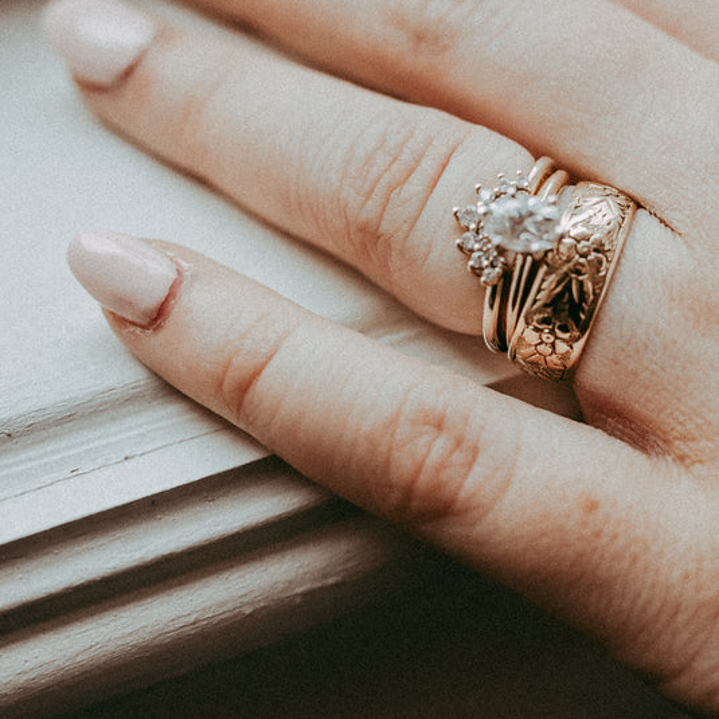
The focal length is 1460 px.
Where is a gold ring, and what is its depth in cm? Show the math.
Pixel: (543, 261)
Endpoints: (532, 374), (550, 159)
Apparent span = √((550 − 532)² + (374 − 159)²) = 216 px
Real span ≈ 1.9 cm
Distance = focal length × real span ÷ apparent span = 1460 × 1.9 ÷ 216 = 12.8 cm
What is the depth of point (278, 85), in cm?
13.8
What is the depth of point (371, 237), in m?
0.130
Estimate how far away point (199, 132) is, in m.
0.137
